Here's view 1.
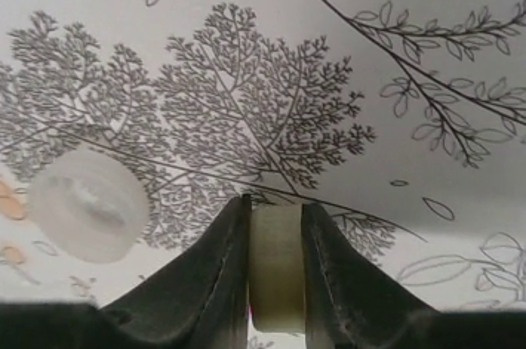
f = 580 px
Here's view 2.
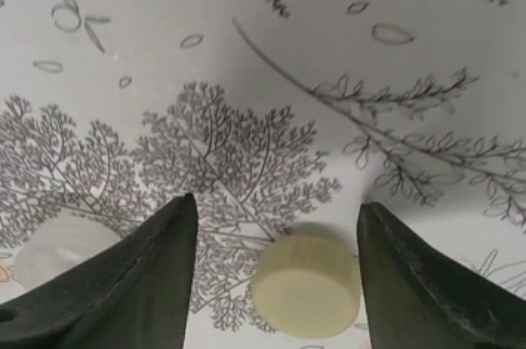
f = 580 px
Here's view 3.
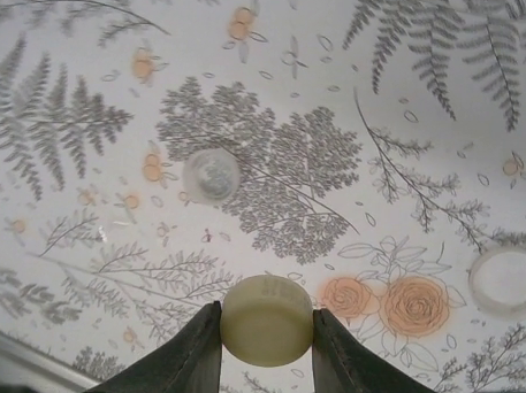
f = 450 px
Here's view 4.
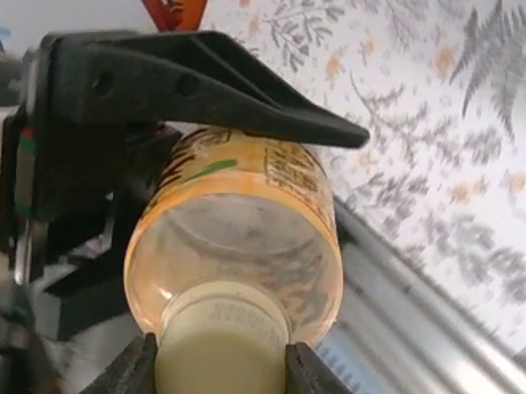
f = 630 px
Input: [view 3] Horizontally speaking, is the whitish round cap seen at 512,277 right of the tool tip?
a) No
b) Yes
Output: b)
